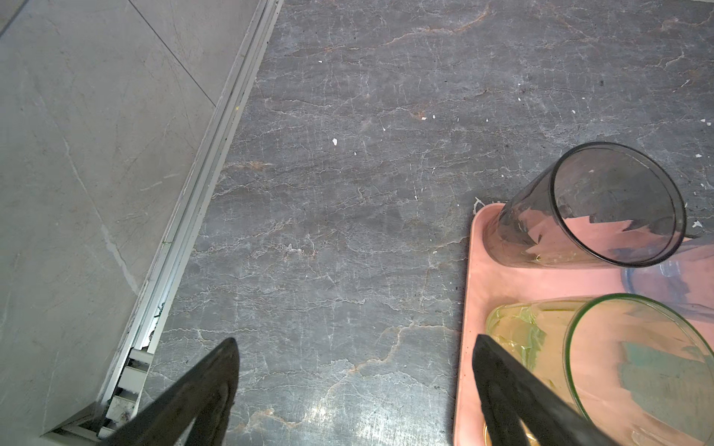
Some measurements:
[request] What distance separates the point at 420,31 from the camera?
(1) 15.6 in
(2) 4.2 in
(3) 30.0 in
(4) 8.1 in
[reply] 1
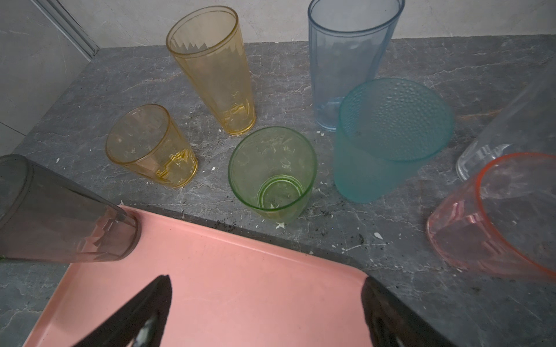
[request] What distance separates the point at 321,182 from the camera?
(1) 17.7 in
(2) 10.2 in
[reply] 2
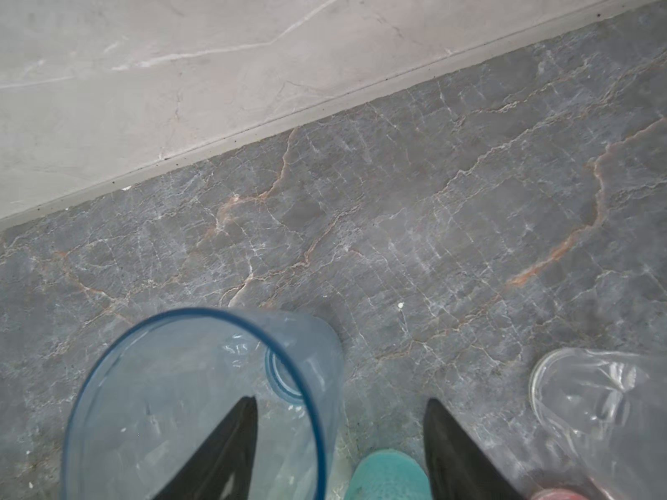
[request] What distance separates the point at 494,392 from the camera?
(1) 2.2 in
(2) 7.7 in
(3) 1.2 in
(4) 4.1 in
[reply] 2
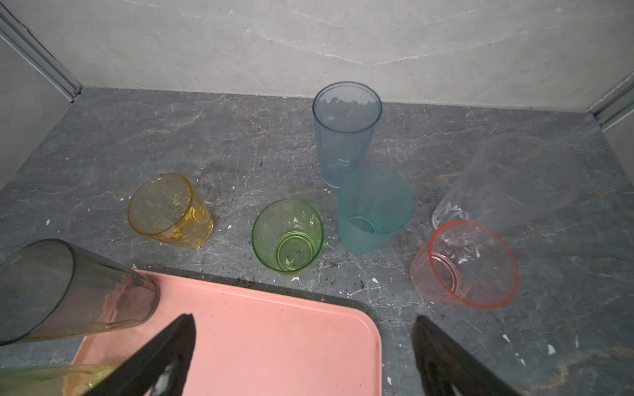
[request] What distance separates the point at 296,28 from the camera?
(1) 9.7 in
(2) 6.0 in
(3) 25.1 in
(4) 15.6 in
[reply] 4
